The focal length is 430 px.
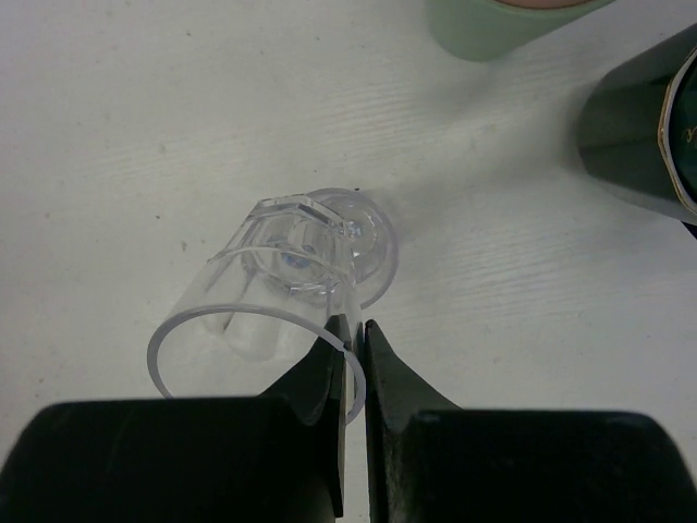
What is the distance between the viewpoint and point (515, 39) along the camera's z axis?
0.588 feet

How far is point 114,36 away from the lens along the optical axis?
0.867 ft

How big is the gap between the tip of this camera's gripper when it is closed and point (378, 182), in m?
0.139

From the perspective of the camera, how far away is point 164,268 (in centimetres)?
29.7

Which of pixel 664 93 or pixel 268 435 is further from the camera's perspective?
pixel 664 93

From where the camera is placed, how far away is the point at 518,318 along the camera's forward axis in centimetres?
27.9

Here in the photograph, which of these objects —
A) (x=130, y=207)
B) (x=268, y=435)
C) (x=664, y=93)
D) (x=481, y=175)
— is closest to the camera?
(x=268, y=435)

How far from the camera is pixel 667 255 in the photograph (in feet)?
0.851

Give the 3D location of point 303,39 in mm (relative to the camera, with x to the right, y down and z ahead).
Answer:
(-32, -136, 253)

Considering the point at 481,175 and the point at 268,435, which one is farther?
the point at 481,175

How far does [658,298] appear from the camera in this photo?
26.6 centimetres

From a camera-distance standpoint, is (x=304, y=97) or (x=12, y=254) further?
(x=12, y=254)

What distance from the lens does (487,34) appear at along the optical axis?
6.87 inches

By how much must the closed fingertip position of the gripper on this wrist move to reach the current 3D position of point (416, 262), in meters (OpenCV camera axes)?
(0.040, -0.022, 0.128)

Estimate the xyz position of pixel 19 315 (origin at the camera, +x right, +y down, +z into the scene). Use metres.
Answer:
(-0.255, 0.035, 0.319)

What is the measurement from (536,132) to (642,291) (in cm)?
12.1

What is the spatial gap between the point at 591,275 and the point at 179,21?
0.299 m

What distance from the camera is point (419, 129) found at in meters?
0.257

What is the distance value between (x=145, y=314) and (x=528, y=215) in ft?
0.886

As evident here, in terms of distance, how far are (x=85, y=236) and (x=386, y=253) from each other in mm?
211

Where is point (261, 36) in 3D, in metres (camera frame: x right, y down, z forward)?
(-0.057, -0.139, 0.255)

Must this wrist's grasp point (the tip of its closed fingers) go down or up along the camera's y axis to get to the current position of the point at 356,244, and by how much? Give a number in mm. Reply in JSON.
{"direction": "up", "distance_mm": 33}

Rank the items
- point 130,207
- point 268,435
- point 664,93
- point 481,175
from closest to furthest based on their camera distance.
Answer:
point 268,435
point 664,93
point 481,175
point 130,207

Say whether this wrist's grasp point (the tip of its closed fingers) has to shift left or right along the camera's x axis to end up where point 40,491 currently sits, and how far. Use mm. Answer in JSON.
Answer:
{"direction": "left", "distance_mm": 21}

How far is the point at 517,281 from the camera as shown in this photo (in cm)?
27.3

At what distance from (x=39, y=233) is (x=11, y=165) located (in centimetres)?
4.9

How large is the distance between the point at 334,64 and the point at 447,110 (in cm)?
7.2
